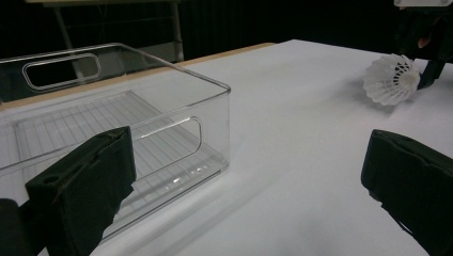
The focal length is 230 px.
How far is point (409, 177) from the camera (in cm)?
6.9
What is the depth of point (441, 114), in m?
0.303
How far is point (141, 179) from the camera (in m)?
0.156
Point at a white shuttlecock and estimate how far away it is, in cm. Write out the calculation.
Location: (392, 77)
Opposite edges: (373, 62), (409, 97)
Apparent size = sqrt((409 - 373)^2 + (97 - 62)^2) = 50 px
Real size ≈ 6.6 cm
Distance from the camera = focal length * real size / apparent size = 230 * 6.6 / 50 = 30.4 cm
